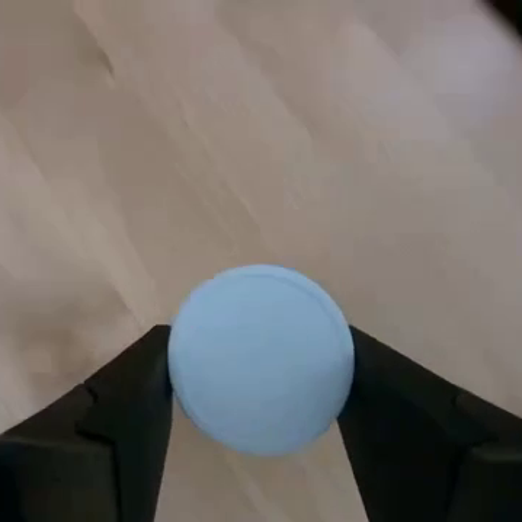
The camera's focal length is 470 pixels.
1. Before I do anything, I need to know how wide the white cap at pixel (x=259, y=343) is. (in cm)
3.5 cm.
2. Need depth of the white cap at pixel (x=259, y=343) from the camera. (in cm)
9.0 cm.
